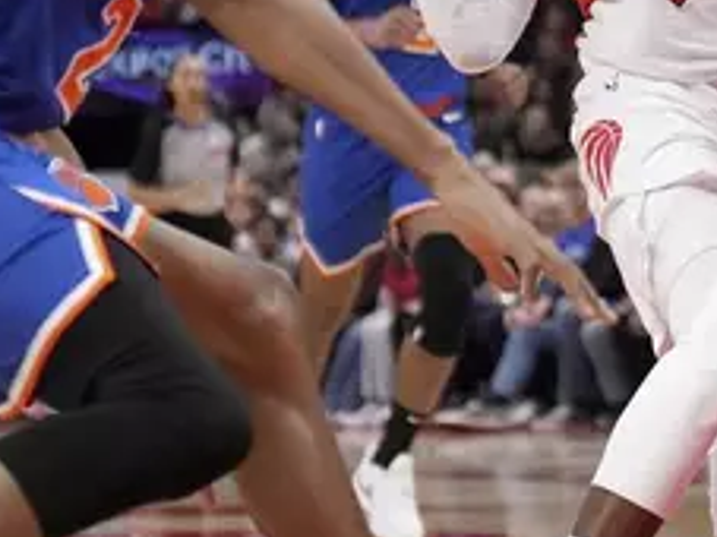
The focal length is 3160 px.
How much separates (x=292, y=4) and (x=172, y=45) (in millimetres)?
20961

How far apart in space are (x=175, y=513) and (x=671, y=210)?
5.80m

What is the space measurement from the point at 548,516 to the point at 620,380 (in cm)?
712

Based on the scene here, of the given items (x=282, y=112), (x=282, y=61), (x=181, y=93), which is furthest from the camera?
(x=282, y=112)

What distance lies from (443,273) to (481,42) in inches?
165

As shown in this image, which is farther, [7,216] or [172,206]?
[172,206]

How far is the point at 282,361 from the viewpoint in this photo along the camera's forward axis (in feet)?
14.0

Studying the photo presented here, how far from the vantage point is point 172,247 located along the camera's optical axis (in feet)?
13.9

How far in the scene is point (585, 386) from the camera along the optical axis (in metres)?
17.8

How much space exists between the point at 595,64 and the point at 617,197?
305 millimetres

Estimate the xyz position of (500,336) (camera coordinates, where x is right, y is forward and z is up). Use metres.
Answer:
(0.84, 18.77, -0.40)

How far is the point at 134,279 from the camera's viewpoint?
13.1 feet

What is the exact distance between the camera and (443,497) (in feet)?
37.9

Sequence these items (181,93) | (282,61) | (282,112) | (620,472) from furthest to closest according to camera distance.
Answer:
1. (282,112)
2. (181,93)
3. (620,472)
4. (282,61)

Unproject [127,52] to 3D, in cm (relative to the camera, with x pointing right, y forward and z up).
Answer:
(-179, 2478, 169)

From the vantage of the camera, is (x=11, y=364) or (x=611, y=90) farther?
(x=611, y=90)

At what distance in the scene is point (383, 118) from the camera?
3843mm

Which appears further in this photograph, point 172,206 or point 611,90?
point 172,206

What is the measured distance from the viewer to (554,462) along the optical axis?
45.4 feet

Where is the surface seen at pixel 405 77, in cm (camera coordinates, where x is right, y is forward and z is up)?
(15, 1002, 61)

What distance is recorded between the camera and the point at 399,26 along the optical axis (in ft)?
32.1

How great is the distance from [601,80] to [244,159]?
16.0 m

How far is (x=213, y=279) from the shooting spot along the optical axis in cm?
425
